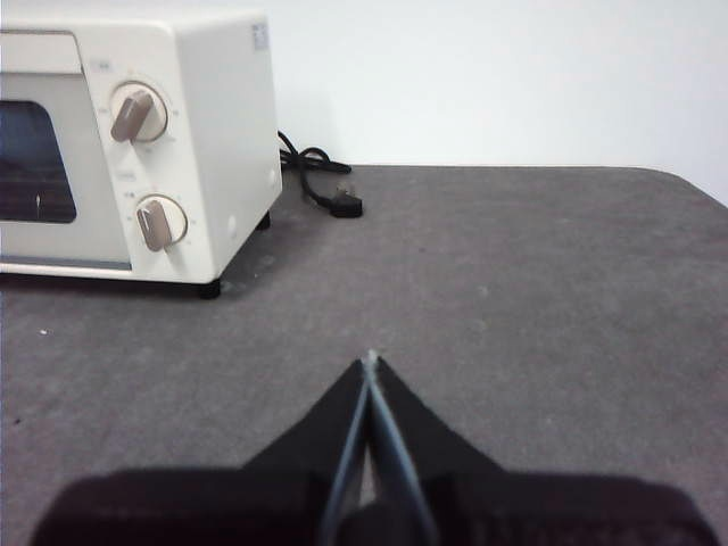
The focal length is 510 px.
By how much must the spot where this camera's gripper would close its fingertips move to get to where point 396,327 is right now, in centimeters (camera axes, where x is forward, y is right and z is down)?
(25.5, 1.8, 1.7)

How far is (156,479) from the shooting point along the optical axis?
56mm

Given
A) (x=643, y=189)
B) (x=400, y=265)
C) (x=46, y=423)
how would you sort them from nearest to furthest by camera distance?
(x=46, y=423), (x=400, y=265), (x=643, y=189)

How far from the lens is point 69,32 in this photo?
31.3 centimetres

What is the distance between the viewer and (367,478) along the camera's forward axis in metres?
0.27

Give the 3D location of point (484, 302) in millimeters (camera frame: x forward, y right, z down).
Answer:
(422, 91, 25)

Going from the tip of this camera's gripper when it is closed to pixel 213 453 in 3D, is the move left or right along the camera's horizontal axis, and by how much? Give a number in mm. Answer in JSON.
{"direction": "left", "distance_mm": 87}

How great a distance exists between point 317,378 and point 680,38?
0.66m

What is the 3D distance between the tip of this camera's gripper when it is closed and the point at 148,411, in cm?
22.8

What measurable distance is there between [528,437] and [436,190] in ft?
1.37

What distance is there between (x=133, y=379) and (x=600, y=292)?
0.37 meters

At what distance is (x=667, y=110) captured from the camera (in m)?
0.71

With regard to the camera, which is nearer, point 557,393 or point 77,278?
point 557,393

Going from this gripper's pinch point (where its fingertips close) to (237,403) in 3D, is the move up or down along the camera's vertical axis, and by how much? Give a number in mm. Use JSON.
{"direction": "down", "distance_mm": 55}

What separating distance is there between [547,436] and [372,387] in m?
0.22

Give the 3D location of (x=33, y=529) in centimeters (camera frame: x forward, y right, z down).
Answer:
(24.0, -15.9, 12.2)

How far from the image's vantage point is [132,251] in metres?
0.38

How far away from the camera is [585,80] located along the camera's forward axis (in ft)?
2.29

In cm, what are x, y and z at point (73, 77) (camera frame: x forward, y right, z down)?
(32.4, -18.8, -12.2)

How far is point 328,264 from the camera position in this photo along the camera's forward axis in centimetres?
47.8

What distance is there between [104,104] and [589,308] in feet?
1.25

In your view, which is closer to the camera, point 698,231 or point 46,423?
point 46,423

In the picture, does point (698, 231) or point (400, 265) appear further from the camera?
point (698, 231)

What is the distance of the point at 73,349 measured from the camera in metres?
0.36

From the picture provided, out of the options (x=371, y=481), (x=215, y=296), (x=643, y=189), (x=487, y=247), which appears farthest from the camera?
(x=643, y=189)

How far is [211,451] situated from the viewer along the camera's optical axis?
0.28m

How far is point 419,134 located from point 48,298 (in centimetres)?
51.1
